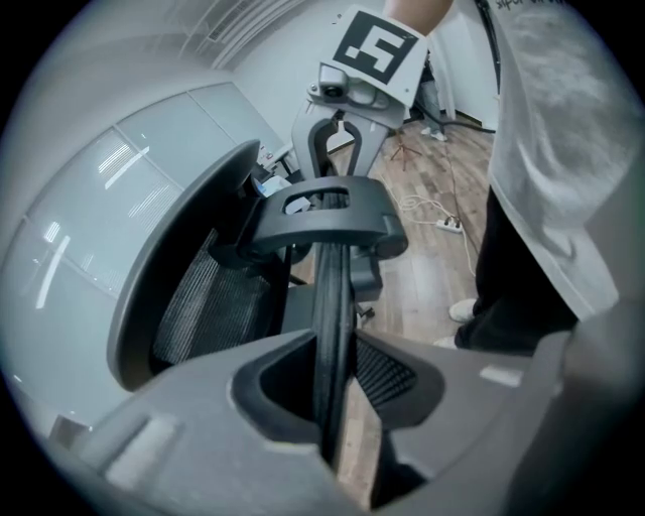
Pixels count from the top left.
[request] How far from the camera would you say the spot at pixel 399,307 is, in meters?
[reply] 1.027 m
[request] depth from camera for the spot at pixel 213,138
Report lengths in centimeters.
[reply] 156.0 cm
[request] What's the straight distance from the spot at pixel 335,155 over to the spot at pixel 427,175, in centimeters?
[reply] 260.3 cm
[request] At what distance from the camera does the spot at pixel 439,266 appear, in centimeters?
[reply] 99.5 cm
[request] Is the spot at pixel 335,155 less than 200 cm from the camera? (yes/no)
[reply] no
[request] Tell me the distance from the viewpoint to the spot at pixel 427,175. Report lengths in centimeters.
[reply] 149.2 cm
